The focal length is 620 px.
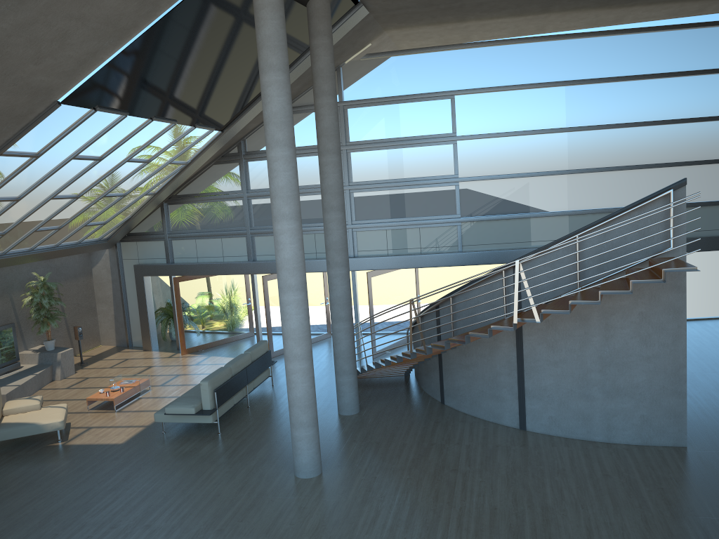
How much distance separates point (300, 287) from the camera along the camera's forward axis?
8069 mm

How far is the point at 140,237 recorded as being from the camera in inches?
636

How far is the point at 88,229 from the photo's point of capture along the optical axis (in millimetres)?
14241

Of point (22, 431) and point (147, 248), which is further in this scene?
point (147, 248)

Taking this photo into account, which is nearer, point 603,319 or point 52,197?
point 603,319

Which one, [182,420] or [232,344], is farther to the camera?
[232,344]

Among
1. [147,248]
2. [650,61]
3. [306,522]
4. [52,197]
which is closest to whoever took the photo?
[306,522]

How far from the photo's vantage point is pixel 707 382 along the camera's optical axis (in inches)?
431

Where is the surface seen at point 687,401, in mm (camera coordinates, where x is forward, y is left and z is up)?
(10126, -5338, -2152)

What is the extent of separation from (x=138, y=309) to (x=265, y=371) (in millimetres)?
5562

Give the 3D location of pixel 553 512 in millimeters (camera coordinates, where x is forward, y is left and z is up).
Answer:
(7072, -2205, -2763)

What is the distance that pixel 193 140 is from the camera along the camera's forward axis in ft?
41.7

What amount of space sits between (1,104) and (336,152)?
15.4ft

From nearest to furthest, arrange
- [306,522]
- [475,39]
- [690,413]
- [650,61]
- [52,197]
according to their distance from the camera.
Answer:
[306,522] < [690,413] < [52,197] < [650,61] < [475,39]

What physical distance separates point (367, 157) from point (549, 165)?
396 cm

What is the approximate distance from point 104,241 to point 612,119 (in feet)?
40.4

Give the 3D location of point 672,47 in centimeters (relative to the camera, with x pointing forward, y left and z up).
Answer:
(1302, -654, 465)

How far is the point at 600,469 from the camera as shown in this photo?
8033 millimetres

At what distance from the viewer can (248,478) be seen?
847cm

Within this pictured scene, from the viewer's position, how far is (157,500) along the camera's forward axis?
8.05m

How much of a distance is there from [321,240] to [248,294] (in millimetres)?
3609

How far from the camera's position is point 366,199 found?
14.1 metres

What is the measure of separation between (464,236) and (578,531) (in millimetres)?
7992
